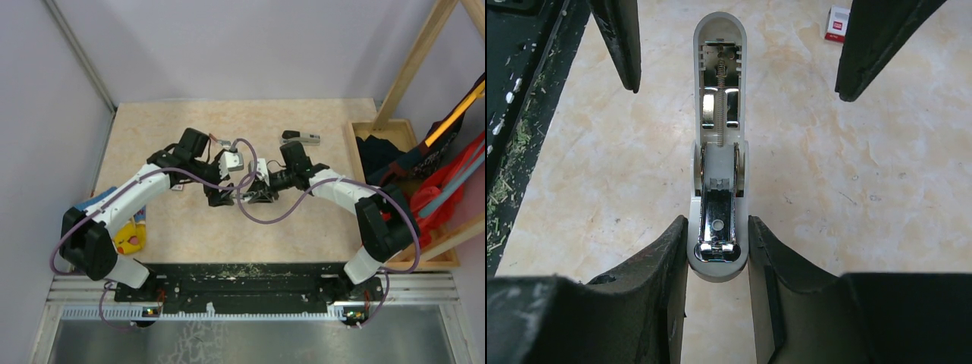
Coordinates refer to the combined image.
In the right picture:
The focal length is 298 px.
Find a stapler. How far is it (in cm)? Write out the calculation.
Location: (718, 151)
Edge pixels: (695, 146), (748, 147)
Size in the image = sqrt((748 - 695)^2 + (147 - 146)^2) = 53 px
Real size ≈ 2.5 cm
Depth = focal length * real size / size in the image = 298 * 2.5 / 53 = 14.1 cm
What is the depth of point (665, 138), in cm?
28.0
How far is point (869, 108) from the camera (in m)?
0.30
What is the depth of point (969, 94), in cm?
31.2
